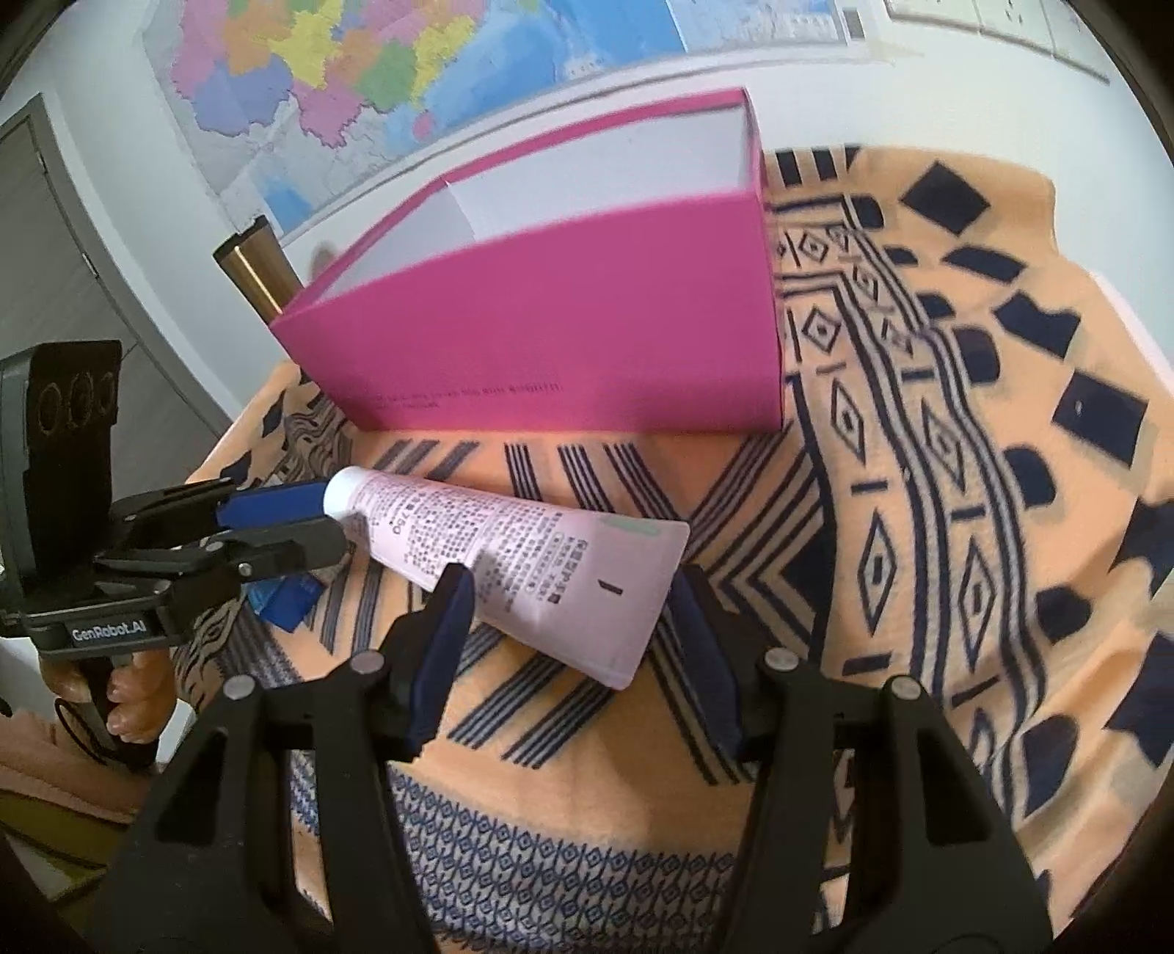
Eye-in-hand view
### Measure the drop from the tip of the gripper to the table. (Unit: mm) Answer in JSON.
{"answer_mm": 31}

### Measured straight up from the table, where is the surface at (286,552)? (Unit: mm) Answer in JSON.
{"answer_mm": 69}

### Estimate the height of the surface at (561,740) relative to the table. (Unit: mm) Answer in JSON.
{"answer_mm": 0}

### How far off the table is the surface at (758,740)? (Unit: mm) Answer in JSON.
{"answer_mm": 59}

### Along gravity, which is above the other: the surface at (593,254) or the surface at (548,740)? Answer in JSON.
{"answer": "surface at (593,254)"}

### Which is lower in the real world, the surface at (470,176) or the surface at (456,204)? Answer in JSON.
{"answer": "surface at (456,204)"}

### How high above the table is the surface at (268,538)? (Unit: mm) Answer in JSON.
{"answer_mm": 76}

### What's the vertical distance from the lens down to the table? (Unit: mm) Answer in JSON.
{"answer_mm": 143}

